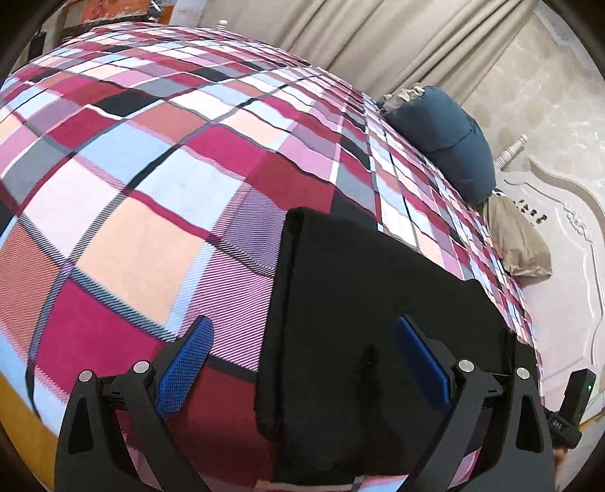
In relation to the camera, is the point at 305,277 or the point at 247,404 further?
the point at 305,277

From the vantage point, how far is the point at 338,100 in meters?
0.525

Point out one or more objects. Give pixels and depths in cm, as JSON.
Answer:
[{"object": "black pants", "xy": [363, 310], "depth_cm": 14.6}, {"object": "plaid bed", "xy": [151, 188], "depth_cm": 12.0}]

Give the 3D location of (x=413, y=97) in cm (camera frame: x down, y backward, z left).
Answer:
(-54.2, -61.1, -38.5)

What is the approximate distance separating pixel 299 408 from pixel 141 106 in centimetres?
27.4

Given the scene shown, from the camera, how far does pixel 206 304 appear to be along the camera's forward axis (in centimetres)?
10.8

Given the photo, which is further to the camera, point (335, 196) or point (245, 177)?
point (335, 196)

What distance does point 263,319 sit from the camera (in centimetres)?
12.0

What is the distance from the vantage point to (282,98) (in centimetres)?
32.4

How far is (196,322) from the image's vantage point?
0.094m

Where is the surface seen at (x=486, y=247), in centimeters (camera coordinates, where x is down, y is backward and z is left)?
(-1.8, -59.1, -60.6)

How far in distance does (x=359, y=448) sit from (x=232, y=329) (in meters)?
0.097

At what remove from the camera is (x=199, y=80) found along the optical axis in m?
0.235

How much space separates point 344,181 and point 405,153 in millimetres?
428

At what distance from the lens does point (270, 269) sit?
5.45 inches

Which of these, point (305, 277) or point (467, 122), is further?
point (467, 122)

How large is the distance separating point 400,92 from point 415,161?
0.344 meters

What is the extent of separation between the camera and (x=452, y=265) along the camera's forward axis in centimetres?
31.2
